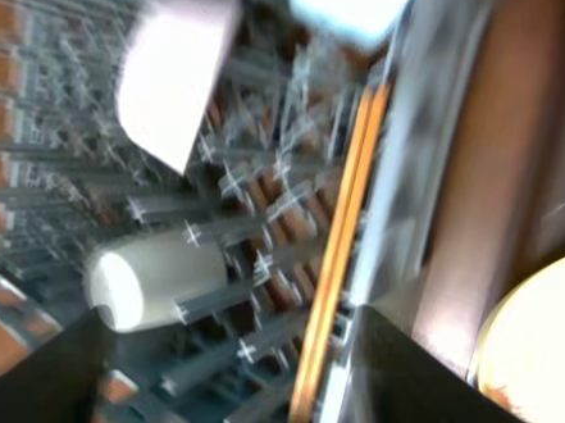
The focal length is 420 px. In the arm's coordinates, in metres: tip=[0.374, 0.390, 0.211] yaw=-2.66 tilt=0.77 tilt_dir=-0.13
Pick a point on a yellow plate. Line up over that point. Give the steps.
Yellow plate: at (560, 345)
Spot straight below the gripper: (407, 257)
Offset right in the image ≈ 0.062 m
Offset up in the image ≈ -0.047 m
Image right, in the arm's axes = (cos(yaw), sin(yaw)) = (cos(-2.66), sin(-2.66)) = (-0.886, -0.463)
Image up, in the arm's axes = (-sin(yaw), cos(yaw)) = (0.463, -0.886)
Move = offset right · image right + offset up · image up = 0.062 · (-0.886, -0.463) + (-0.047) · (0.463, -0.886) = (-0.077, 0.013) m
Target = tip + move = (0.374, 0.390) + (-0.077, 0.013) = (0.297, 0.403) m
Length of the move = √((-0.077)² + 0.013²) = 0.078 m
Lined up before the move (within 0.02 m)? 0.078 ≥ 0.02, so no
